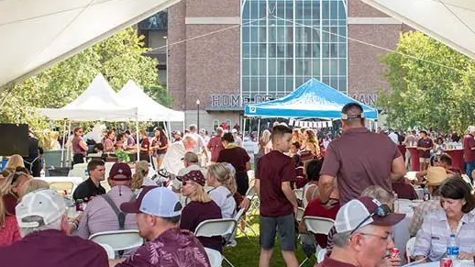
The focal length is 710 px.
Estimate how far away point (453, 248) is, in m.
4.527
